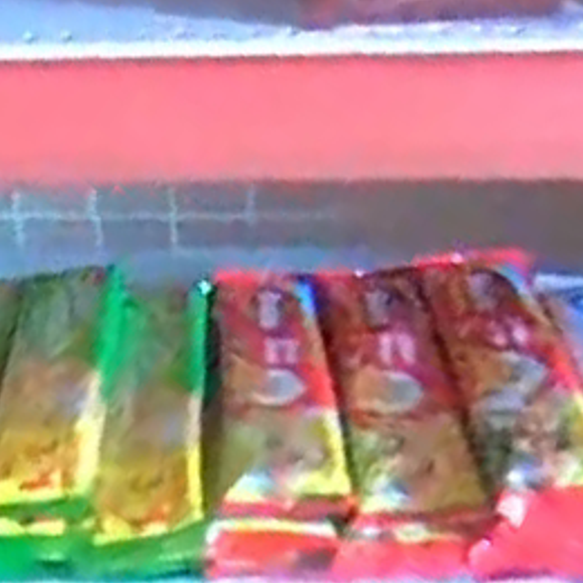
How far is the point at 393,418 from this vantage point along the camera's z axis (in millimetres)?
613

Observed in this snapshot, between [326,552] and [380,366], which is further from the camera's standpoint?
[380,366]

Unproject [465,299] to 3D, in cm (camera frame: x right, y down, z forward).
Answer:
(8.5, 0.3, 68.4)

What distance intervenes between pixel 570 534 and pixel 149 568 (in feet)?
0.554

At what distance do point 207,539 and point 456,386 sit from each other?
5.24 inches

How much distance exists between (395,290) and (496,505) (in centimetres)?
17.8

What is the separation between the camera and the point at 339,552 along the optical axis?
567 millimetres

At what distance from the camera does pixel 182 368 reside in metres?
0.661

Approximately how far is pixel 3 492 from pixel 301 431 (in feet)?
0.437

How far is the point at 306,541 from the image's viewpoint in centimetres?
56.8

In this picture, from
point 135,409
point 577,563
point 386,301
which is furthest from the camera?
point 386,301

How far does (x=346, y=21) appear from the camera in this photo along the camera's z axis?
1.474 ft

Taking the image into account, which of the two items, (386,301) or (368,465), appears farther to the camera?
(386,301)

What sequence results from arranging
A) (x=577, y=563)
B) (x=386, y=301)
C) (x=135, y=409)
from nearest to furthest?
(x=577, y=563), (x=135, y=409), (x=386, y=301)

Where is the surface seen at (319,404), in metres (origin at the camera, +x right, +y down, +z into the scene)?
(0.012, 0.050, 0.617)

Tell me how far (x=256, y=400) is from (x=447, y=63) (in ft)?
0.764

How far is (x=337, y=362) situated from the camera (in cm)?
66.1

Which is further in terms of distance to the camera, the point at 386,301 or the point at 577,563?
the point at 386,301

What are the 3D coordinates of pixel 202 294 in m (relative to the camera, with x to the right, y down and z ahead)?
(-0.047, 0.002, 0.721)

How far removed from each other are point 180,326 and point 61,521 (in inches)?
6.43

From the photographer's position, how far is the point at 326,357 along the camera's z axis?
65.7cm

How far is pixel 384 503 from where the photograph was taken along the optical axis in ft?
1.877

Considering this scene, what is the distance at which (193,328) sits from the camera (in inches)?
27.34
